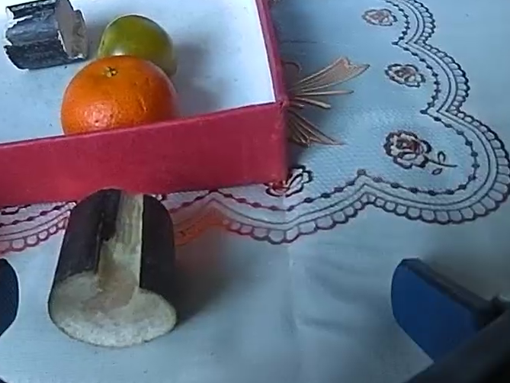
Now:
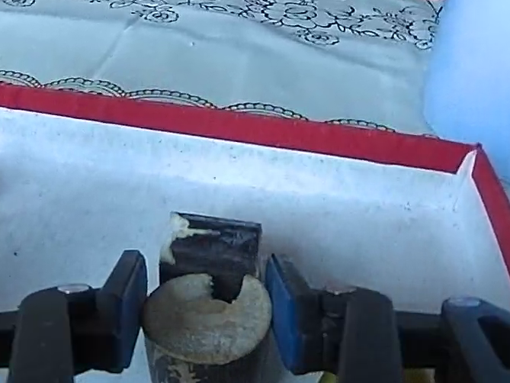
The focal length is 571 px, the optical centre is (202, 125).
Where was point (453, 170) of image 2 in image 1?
out of view
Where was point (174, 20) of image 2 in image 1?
out of view
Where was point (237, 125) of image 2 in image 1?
out of view
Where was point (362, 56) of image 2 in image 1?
out of view
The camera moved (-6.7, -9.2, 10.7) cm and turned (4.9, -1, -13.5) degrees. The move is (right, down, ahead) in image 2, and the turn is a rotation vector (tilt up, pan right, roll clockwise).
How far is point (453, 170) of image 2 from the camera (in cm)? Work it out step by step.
In image 1: out of view, so can't triangulate
Depth by eye ≈ 22.8 cm
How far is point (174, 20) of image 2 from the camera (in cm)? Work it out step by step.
In image 1: out of view, so can't triangulate
Depth by eye ≈ 41.7 cm
